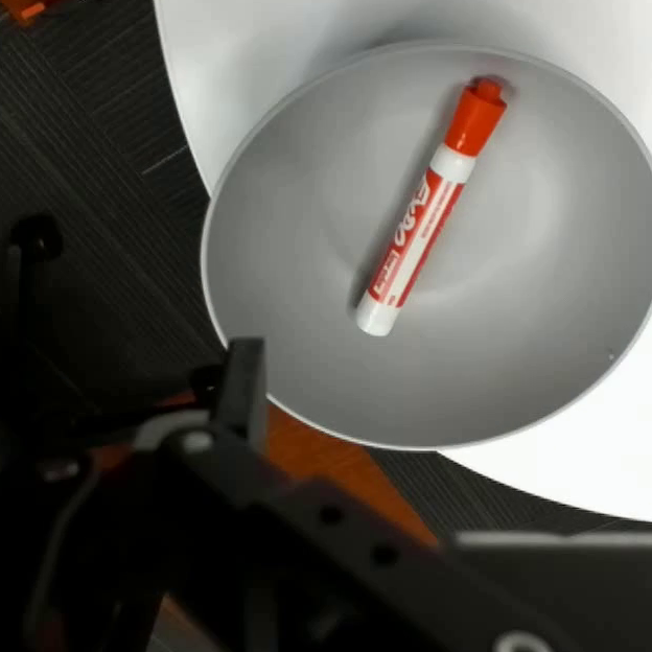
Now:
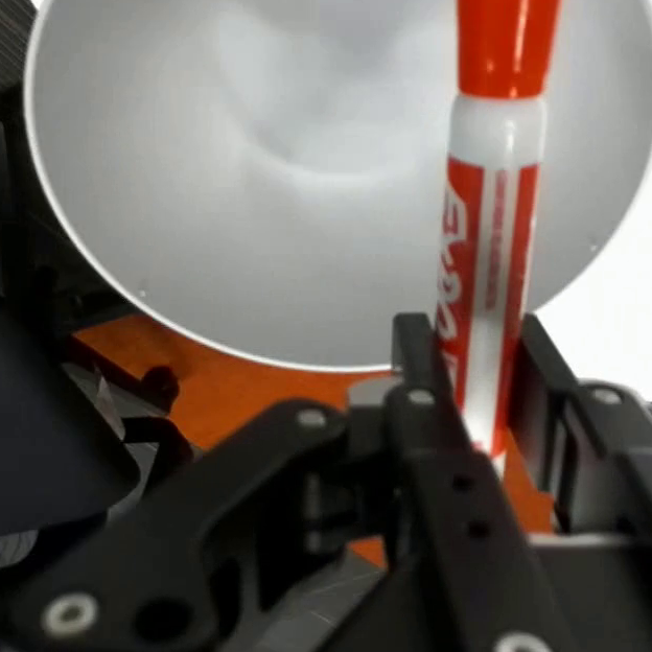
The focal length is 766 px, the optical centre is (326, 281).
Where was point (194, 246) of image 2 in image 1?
[296, 334]
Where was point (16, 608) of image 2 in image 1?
on the gripper
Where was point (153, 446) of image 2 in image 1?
hidden
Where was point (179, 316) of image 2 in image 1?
[284, 387]
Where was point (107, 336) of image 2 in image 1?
hidden
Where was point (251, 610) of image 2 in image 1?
on the gripper
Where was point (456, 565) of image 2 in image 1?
on the gripper
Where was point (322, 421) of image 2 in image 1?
on the gripper
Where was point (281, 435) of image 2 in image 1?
on the gripper
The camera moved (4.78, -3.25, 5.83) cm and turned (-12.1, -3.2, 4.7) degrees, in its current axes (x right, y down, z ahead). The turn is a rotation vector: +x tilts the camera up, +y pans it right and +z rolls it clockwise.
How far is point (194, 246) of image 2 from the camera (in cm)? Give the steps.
In image 1: (296, 334)
Lens distortion: small
Corrected for the turn = (296, 334) rotated by (12.1, 3.2, -4.7) degrees = (337, 172)
Disparity in x = 337 - 194 = 143 px
Pixels from centre = 337 - 326 = 11 px
Depth = (focal length * move right - pixels from centre * move ahead) / disparity = (766 * 4.78 - 11 * 5.83) / 143 = (3661.48 - 64.13) / 143 = 3597.35 / 143 = 25.2 cm
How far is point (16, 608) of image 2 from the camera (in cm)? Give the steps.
In image 1: it moves with the camera, so can't triangulate
Depth: about 8.2 cm
